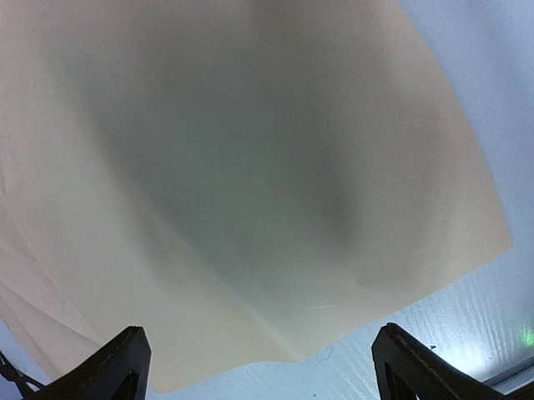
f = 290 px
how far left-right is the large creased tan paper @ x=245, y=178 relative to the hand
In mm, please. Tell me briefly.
Should be 8 mm left.
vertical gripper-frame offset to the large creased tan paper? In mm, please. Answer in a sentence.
Go 45 mm up.
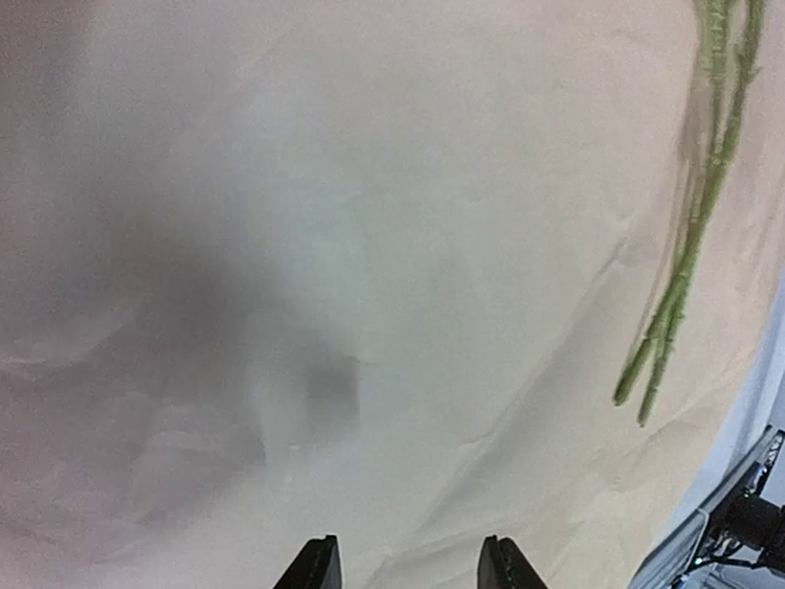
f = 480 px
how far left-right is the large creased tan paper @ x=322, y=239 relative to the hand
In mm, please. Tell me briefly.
Should be 21 mm left.
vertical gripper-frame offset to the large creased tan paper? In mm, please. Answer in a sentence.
Go 57 mm up.
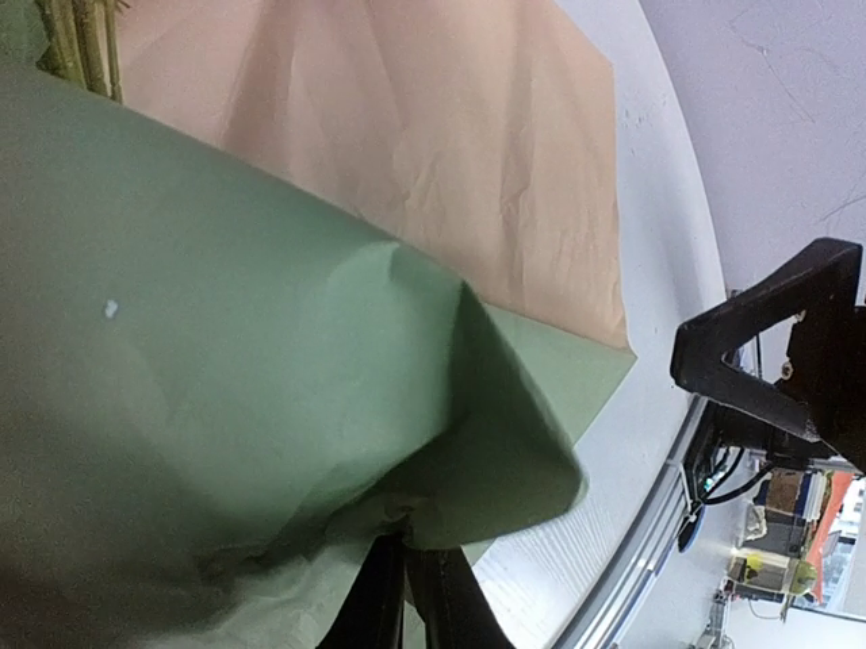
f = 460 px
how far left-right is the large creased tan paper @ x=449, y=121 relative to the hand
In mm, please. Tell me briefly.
Should be 12 mm right.
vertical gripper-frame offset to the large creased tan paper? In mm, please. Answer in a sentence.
Go 82 mm up.
